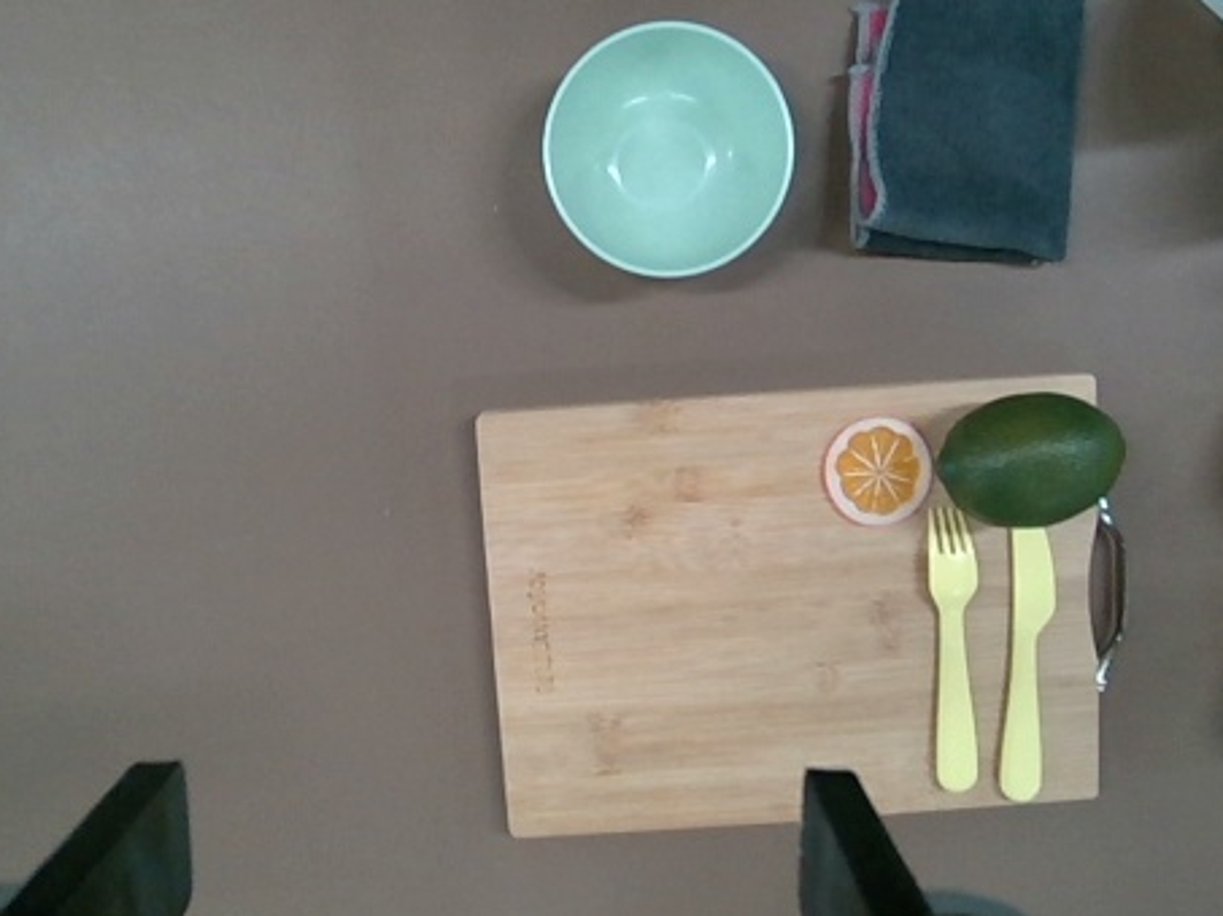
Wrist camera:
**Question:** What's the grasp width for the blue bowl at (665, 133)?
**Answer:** 0.120 meters

